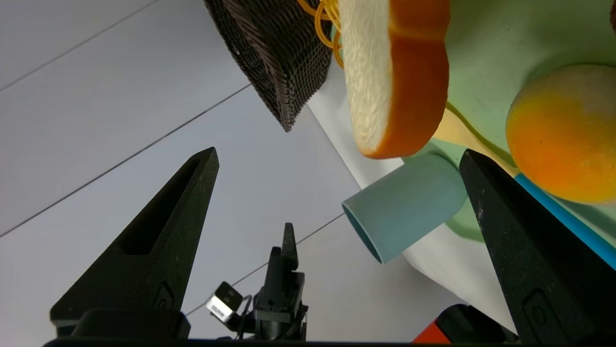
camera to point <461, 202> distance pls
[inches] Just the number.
11.7

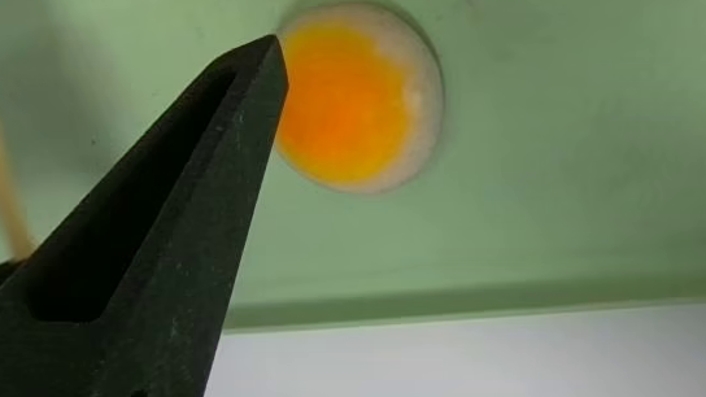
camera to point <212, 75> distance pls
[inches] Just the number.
4.4

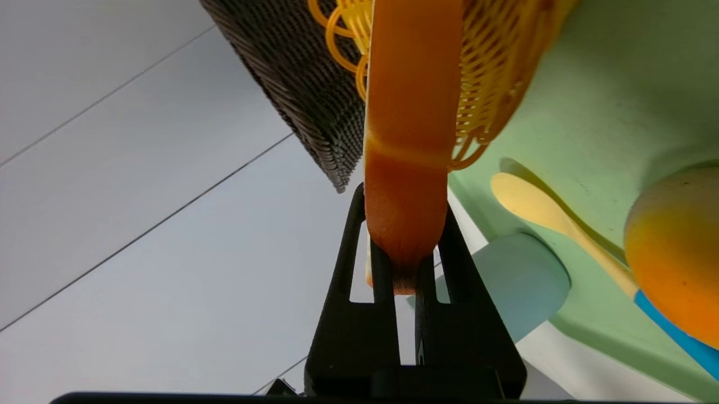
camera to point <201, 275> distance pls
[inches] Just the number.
29.2

